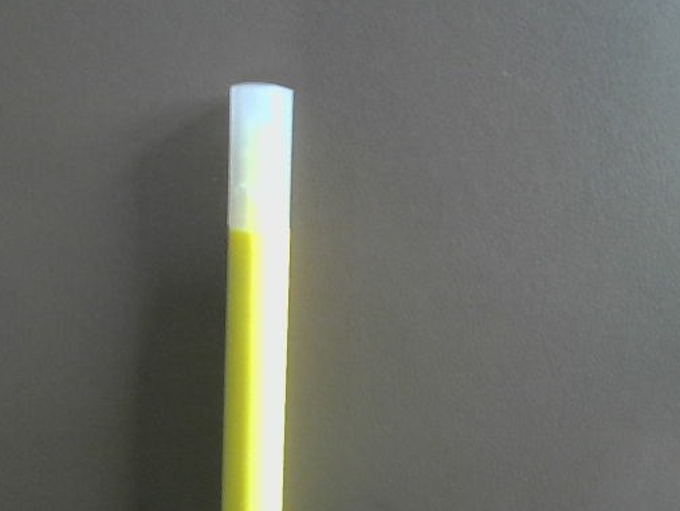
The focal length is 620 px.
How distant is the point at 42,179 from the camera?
6.44 inches

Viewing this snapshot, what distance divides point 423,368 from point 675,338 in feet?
0.24

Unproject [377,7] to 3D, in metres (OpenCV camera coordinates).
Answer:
(0.010, -0.065, 0.160)

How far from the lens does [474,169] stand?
16.5 centimetres

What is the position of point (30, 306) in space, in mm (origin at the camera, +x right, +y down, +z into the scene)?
(-81, 13, 167)

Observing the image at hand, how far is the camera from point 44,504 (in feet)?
0.57

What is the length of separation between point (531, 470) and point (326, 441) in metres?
0.06

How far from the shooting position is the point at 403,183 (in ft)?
0.54

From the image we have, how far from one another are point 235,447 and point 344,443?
31 millimetres

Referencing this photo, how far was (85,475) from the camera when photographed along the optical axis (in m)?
0.17

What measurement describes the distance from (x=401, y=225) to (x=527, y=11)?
66 mm

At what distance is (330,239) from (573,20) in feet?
0.28

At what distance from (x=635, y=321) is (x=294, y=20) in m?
0.12

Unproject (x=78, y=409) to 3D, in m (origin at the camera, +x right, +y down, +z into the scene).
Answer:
(-0.070, 0.041, 0.170)

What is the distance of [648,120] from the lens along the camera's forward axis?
16.4 centimetres

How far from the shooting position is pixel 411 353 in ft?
0.56

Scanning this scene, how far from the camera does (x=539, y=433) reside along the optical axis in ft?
0.57

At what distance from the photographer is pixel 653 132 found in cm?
16.5
